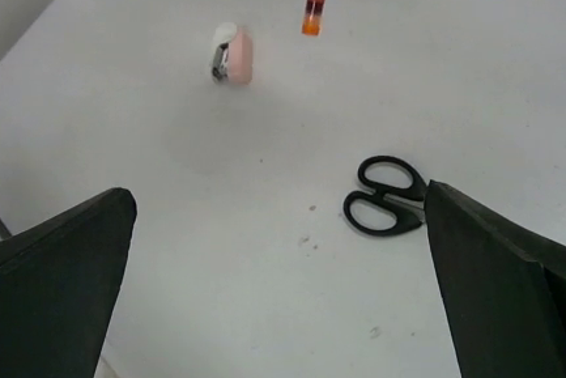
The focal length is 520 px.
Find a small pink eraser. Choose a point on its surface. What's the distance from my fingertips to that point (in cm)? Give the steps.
Where the fingertips would meet: pixel (278, 197), depth ≈ 14.9 cm
Small pink eraser: pixel (239, 51), depth ≈ 50.3 cm
Forward = object depth - fingertip depth = 50.3 - 14.9 = 35.4 cm
Right of the fingertips ≈ -5.0 cm
Down from the fingertips ≈ -9.6 cm
Straight-line distance = √(forward² + right² + down²) = √(35.4² + (-5.0)² + (-9.6)²) = 37.0 cm
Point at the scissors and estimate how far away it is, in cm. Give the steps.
Location: (403, 204)
Opposite edges: (383, 237), (387, 156)
Apparent size = √((387 - 383)² + (237 - 156)²) = 81 px
True size ≈ 6.5 cm
Distance from the camera = focal length × true size / apparent size = 520 × 6.5 / 81 = 41.7 cm
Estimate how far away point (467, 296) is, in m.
0.114
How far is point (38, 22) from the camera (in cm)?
71.4
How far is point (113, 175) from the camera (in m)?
0.527
